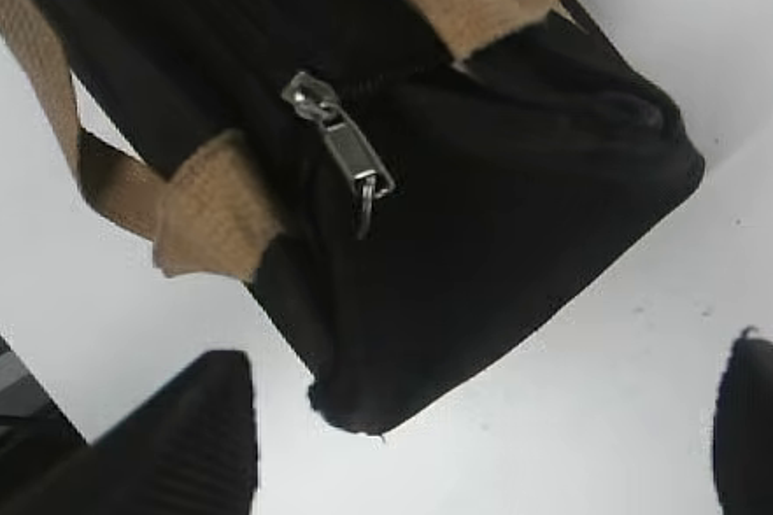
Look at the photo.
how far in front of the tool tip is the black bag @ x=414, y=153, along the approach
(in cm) 11.3 centimeters more.
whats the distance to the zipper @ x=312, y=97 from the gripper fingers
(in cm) 12.6 centimeters.
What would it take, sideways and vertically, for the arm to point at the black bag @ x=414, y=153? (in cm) Approximately 1.7 centimeters left and 0.0 centimeters up.
